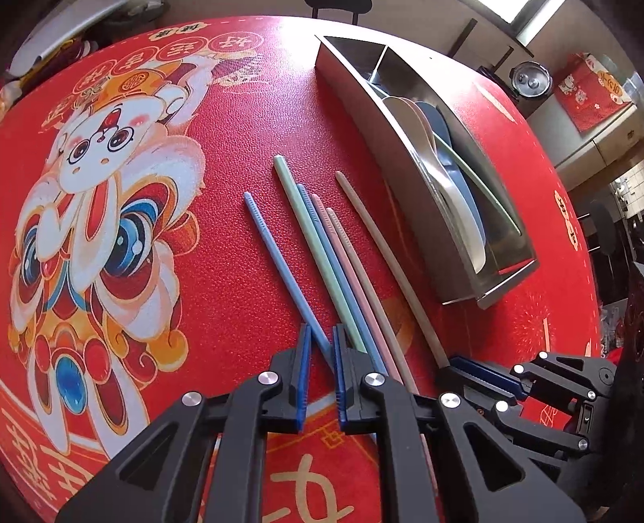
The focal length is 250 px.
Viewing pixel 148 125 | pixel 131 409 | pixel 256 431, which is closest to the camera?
pixel 256 431

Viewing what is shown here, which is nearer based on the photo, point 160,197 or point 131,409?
point 131,409

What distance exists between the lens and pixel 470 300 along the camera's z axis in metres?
0.163

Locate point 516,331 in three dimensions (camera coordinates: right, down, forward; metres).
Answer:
(0.176, 0.062, 0.168)

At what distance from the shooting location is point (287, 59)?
0.210 m

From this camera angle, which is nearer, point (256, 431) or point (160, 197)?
point (256, 431)

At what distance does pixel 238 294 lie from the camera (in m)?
0.129

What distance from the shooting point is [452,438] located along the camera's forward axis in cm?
4.8

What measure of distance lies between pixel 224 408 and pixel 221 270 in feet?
0.263

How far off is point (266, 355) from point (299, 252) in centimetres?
6.2

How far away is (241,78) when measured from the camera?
185 millimetres

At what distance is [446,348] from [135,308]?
198 mm

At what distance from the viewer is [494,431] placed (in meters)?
0.047

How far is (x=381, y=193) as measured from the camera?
0.563ft

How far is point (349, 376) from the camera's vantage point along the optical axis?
0.271 feet

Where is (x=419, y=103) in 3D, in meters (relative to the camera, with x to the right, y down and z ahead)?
(0.092, -0.150, 0.189)

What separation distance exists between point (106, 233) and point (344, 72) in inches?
8.70
